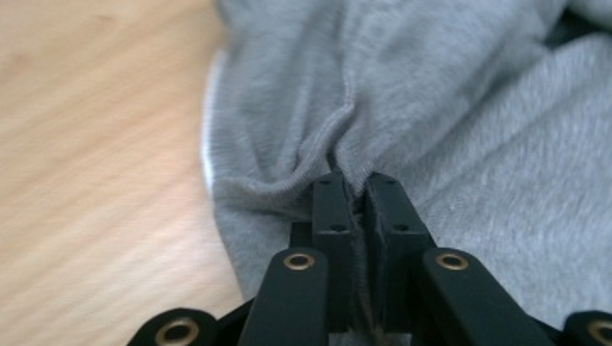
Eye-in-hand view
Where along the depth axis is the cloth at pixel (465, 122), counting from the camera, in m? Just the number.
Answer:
0.129
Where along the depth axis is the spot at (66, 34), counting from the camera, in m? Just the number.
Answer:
0.179
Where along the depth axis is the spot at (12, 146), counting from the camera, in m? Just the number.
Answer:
0.155
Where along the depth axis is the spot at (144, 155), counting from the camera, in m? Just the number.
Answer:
0.148
